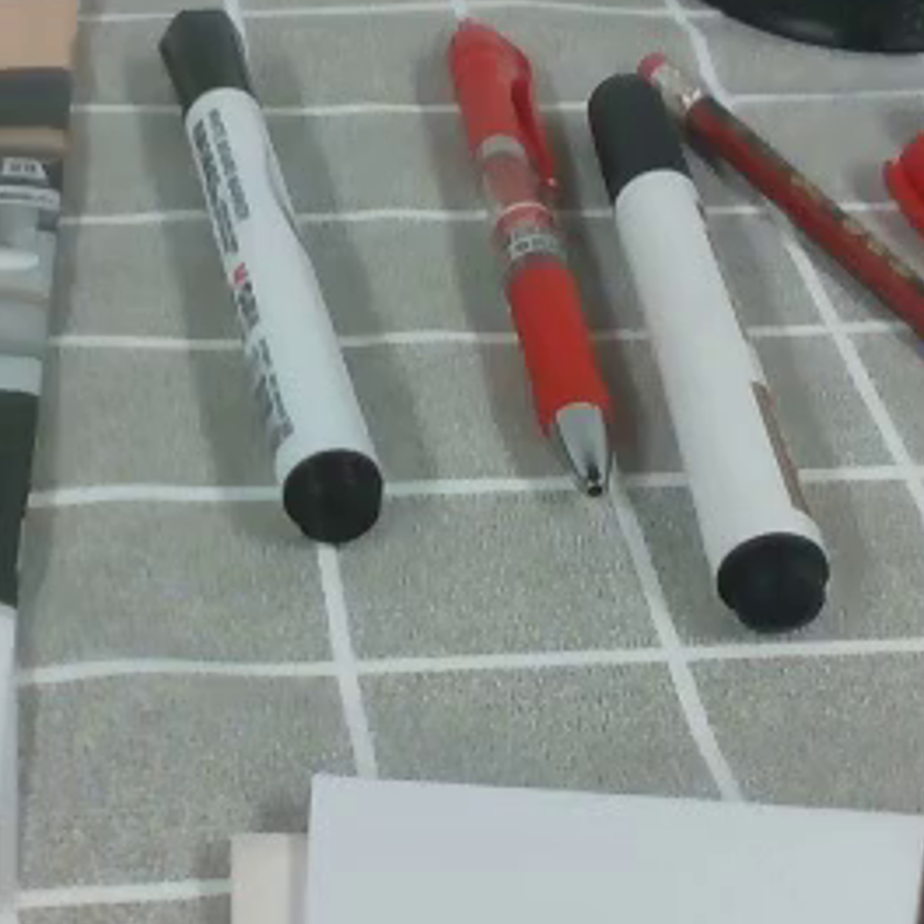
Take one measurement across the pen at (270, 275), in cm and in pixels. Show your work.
Real size ~ 1.4 cm
Edges: (230, 286), (311, 264)
Apparent size = sqrt((311 - 230)**2 + (286 - 264)**2) = 84 px
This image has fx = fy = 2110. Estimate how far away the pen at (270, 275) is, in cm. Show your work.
Distance = focal length * real size / apparent size = 2110 * 1.4 / 84 = 35.2 cm
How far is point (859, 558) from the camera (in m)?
0.322
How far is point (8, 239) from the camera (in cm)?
37.0
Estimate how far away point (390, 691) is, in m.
0.296
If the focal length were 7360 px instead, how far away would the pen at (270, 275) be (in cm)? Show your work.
Distance = focal length * real size / apparent size = 7360 * 1.4 / 84 = 122.7 cm
